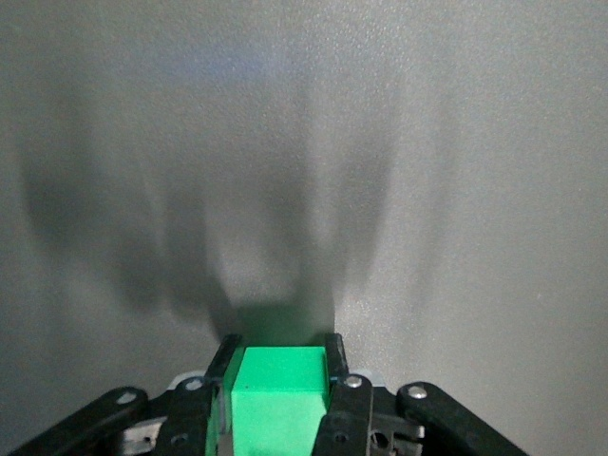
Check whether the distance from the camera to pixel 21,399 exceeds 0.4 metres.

No

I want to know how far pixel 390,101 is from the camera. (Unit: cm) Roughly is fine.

Approximately 14 centimetres

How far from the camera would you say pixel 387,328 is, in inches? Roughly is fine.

Approximately 7 inches

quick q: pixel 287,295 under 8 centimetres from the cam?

No

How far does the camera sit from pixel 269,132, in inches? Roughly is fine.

Approximately 5 inches

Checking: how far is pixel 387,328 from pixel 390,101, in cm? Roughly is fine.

Approximately 10 centimetres

